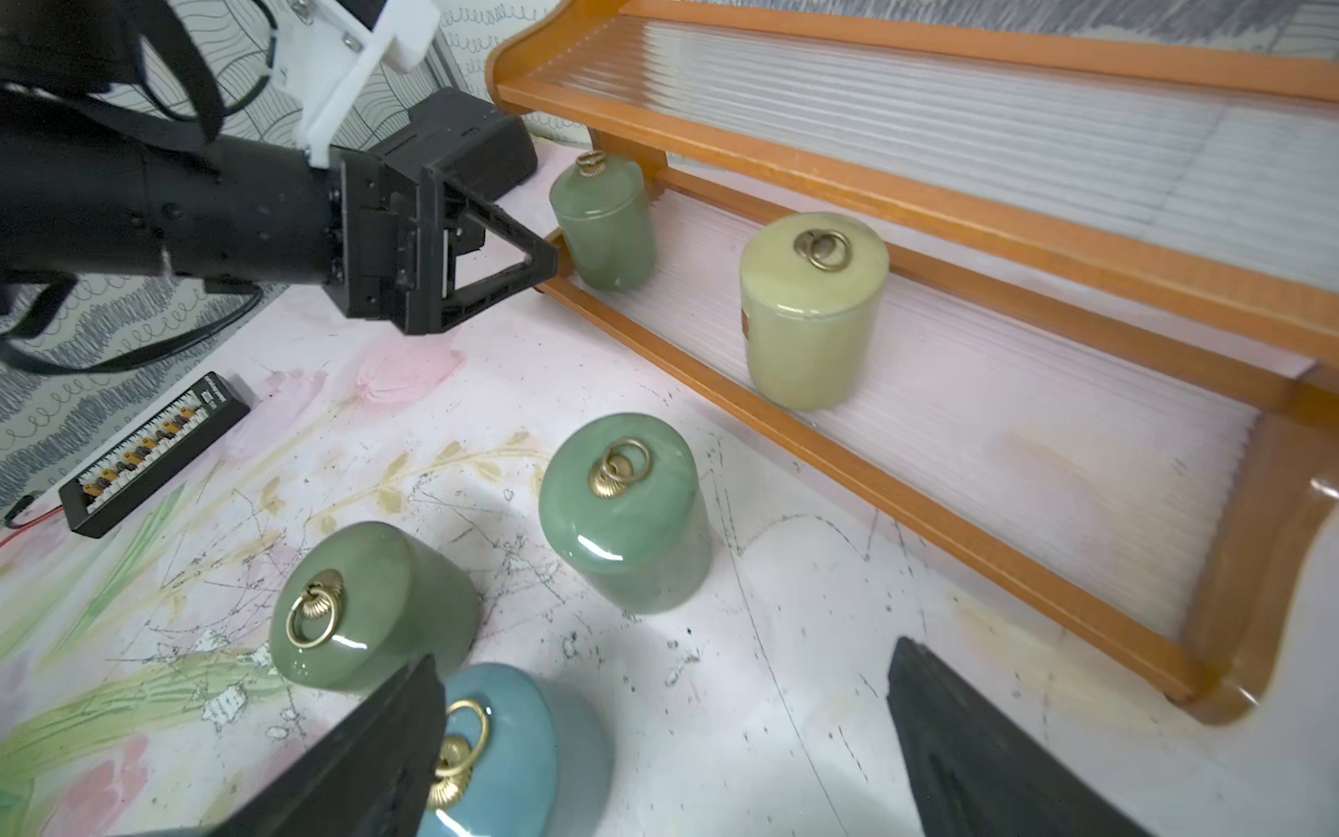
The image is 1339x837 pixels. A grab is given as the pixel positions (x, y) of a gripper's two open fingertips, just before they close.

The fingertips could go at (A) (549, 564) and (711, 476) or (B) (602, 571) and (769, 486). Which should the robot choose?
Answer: A

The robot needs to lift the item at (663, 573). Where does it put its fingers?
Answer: [[547, 554], [698, 452]]

